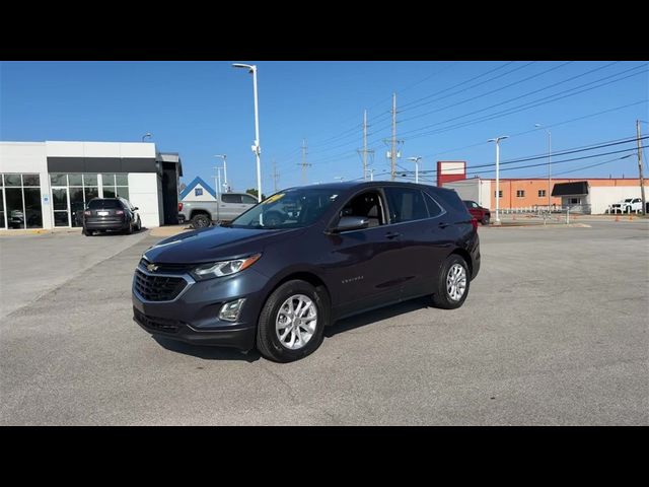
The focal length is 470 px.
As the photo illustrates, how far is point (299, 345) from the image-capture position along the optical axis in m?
4.53

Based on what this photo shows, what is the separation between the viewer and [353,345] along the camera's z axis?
16.4 feet

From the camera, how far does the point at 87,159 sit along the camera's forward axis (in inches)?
1101

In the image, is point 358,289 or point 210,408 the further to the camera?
point 358,289

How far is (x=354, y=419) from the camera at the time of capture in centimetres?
334

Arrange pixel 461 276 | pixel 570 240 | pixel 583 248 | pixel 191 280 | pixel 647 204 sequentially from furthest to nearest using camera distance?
pixel 647 204, pixel 570 240, pixel 583 248, pixel 461 276, pixel 191 280

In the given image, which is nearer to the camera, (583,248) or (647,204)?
(583,248)

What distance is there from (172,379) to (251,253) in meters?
1.30

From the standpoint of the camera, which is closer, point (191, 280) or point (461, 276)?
point (191, 280)

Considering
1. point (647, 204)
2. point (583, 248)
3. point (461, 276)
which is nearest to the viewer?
point (461, 276)

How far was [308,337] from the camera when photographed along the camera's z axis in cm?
460

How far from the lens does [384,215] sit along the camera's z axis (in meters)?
5.68

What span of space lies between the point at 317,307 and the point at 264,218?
1.44 metres

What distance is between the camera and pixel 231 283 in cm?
409

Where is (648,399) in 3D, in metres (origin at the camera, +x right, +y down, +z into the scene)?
(2.52, 1.21, 3.62)

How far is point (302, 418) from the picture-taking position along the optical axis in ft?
11.0

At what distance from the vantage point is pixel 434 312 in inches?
253

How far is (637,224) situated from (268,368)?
121 feet

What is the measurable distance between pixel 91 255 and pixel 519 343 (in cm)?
1292

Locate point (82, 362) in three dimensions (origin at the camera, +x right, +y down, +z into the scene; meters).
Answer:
(-2.38, 1.17, 4.59)

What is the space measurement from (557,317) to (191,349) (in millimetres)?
4668

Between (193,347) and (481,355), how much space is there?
2.96 metres

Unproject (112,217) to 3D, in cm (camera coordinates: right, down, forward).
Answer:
(-991, -121, 2175)
